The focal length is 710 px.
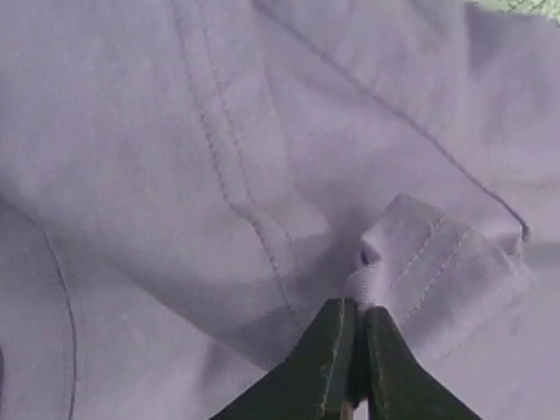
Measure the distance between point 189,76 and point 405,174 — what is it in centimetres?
8.8

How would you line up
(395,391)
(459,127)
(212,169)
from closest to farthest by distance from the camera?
(395,391), (212,169), (459,127)

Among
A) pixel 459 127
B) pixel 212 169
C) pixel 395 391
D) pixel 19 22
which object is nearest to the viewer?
pixel 395 391

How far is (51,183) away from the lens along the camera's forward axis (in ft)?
0.585

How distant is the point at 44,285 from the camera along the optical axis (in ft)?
0.667

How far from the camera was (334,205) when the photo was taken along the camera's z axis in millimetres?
228

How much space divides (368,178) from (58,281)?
0.101 meters

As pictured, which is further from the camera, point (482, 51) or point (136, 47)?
point (482, 51)

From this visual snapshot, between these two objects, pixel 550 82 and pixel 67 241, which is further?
pixel 550 82

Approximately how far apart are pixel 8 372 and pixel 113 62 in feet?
0.299

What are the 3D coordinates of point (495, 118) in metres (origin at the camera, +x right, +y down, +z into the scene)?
(0.083, -0.035, 0.268)

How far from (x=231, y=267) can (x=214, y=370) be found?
1.97 inches

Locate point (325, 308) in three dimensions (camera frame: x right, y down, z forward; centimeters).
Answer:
(0.9, 1.9, 13.7)

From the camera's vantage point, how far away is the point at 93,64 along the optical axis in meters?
0.178

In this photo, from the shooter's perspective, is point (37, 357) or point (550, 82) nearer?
point (37, 357)

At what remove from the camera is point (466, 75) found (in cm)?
25.7

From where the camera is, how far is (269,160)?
0.682ft

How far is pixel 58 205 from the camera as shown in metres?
0.181

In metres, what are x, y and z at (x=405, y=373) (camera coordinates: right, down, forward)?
(0.018, 0.023, 0.099)

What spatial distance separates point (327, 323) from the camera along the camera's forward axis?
0.419ft

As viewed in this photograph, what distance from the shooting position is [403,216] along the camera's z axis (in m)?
0.176

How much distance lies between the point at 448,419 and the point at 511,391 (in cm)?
27.7

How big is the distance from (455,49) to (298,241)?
9.8 cm
